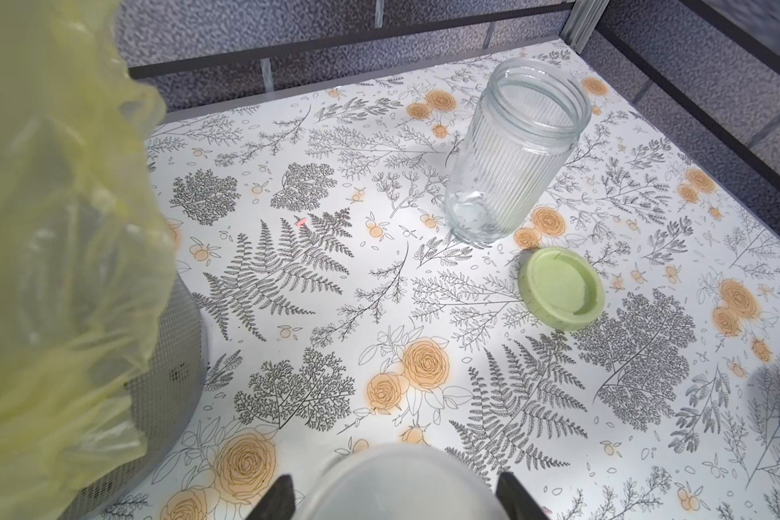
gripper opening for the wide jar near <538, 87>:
0.074 m.
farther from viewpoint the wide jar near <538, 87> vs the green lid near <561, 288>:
The green lid.
